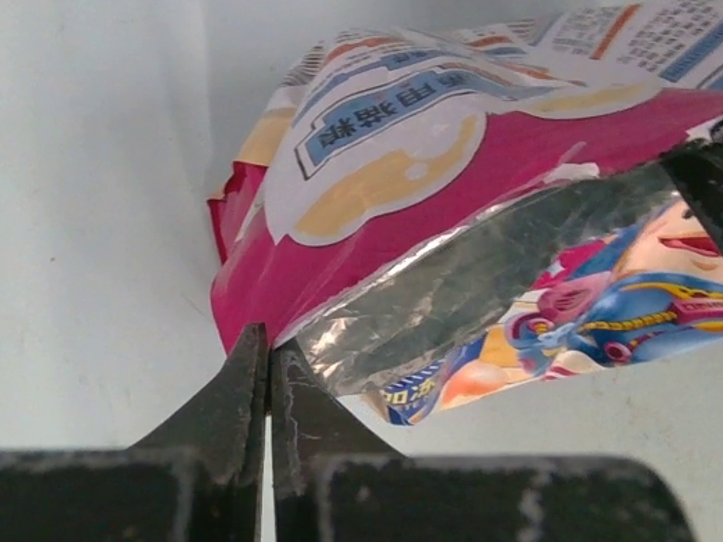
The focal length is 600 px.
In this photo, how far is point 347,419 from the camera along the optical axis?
0.091 metres

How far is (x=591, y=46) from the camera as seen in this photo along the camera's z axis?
0.924ft

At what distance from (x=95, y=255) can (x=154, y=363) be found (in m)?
0.085

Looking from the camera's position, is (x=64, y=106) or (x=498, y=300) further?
(x=64, y=106)

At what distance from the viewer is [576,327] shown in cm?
30.4

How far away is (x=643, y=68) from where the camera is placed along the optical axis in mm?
245

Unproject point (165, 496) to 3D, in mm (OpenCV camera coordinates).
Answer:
(-11, 13, 32)

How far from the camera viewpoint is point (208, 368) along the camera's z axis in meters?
0.394

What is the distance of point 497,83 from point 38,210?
1.086ft

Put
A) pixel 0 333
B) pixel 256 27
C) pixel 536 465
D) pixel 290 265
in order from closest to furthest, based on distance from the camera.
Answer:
pixel 536 465 < pixel 290 265 < pixel 0 333 < pixel 256 27

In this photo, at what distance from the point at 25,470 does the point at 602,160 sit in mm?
130

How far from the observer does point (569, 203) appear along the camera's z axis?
0.549 feet

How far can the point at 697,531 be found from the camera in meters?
0.435

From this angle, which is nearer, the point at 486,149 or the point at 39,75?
the point at 486,149

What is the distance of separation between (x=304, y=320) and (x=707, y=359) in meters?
0.401

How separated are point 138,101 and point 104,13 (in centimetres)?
7.0

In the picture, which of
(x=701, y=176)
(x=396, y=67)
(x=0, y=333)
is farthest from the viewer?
(x=0, y=333)

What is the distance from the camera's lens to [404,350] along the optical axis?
0.160 m

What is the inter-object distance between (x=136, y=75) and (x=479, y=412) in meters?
0.334

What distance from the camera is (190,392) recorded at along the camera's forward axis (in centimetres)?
39.0

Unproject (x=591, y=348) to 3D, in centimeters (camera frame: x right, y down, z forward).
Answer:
(11.9, 4.1, 33.2)

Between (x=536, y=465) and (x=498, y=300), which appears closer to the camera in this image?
(x=536, y=465)

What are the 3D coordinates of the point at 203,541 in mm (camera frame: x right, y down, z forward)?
(-11, 19, 41)
